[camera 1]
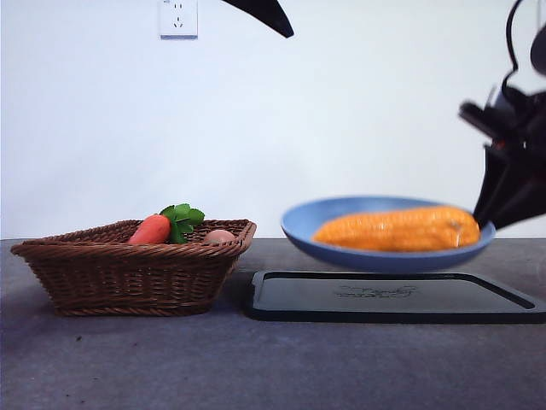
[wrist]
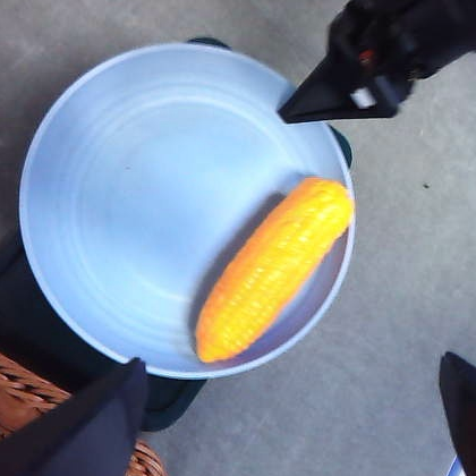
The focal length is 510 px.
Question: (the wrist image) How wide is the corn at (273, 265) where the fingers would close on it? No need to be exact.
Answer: 50 millimetres.

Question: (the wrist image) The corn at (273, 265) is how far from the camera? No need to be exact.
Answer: 340 millimetres.

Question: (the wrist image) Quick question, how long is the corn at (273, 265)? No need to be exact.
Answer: 153 millimetres.

